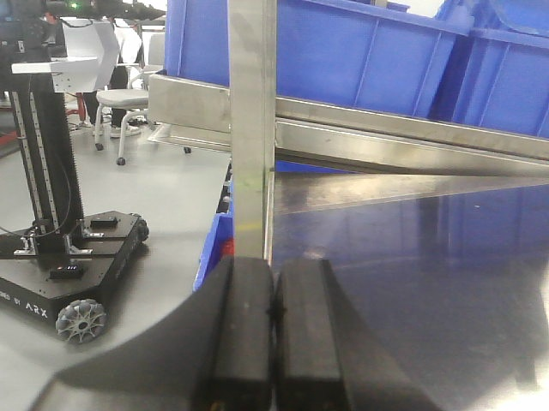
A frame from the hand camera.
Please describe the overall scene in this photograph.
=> The photograph shows an indoor workspace with a shiny metal work surface, a metal upright post in front of it and large blue plastic bins on a raised metal shelf behind. A mobile robot base with a dark vertical column stands on the grey floor to the left, and a light-coloured chair is visible in the background. The dark fingers of a gripper extend into view from the bottom edge.
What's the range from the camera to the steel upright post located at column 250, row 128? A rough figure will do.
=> approx. 608 millimetres
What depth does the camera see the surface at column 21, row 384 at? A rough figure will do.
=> approx. 1139 millimetres
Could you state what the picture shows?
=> The picture shows a robot gripper's view of a metal workstation with blue bins on a shelf and a wheeled robot standing beside it.
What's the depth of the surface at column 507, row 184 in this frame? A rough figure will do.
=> approx. 615 millimetres
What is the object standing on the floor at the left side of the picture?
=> It is a wheeled mobile robot with a dark base and a vertical column.
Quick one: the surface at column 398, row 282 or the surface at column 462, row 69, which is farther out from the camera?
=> the surface at column 462, row 69
